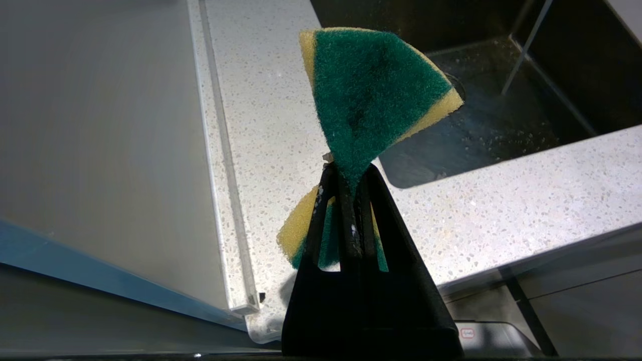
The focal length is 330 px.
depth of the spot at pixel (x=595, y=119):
606 millimetres.
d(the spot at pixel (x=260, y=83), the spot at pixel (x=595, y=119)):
625 millimetres.
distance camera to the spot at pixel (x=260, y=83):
418 millimetres.
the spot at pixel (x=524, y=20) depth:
707 millimetres.
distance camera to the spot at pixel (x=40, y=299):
115 millimetres.
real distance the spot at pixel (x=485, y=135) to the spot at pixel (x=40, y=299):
697 millimetres.
